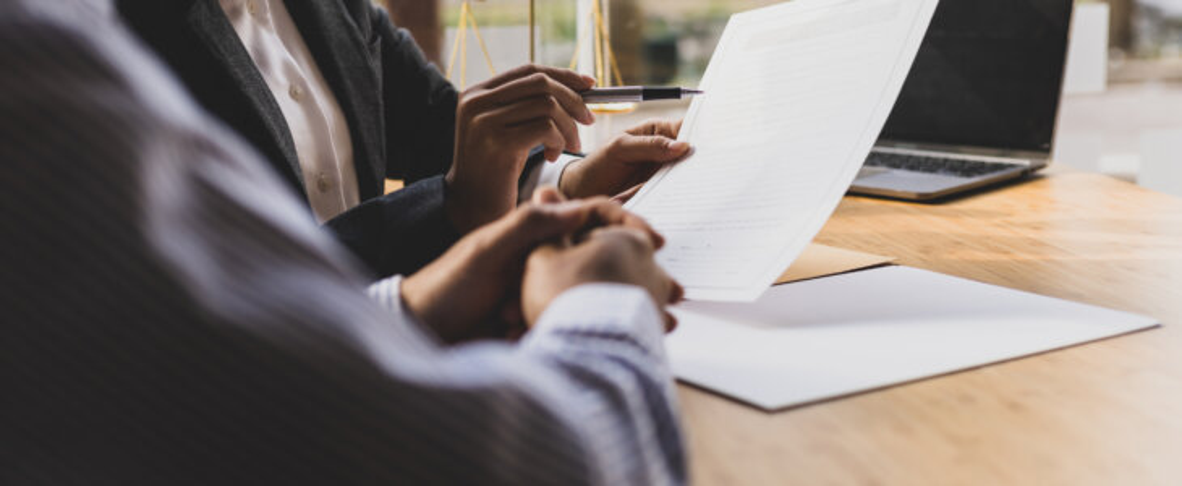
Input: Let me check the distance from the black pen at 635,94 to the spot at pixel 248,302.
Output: Roughly 0.542 m.
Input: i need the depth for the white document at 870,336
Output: Roughly 0.843 m.
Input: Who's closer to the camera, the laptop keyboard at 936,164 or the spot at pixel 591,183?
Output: The spot at pixel 591,183.
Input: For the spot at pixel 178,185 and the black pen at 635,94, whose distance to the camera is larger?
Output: The black pen at 635,94.
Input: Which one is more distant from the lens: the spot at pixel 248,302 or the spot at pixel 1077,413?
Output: The spot at pixel 1077,413.
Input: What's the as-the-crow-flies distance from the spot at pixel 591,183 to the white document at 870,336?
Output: Roughly 0.392 m.
